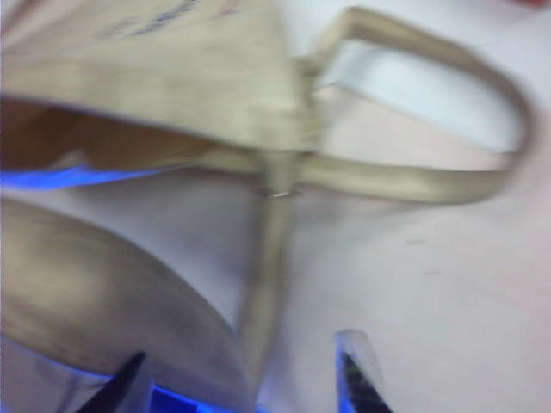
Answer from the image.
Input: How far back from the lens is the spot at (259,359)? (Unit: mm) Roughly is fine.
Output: 260
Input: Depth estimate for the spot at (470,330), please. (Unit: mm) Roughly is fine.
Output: 245
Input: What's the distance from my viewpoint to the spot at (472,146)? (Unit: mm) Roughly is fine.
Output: 301
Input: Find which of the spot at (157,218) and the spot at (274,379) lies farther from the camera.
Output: spot at (157,218)
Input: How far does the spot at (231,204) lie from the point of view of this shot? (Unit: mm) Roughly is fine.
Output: 318
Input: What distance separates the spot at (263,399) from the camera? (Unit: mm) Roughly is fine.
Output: 249
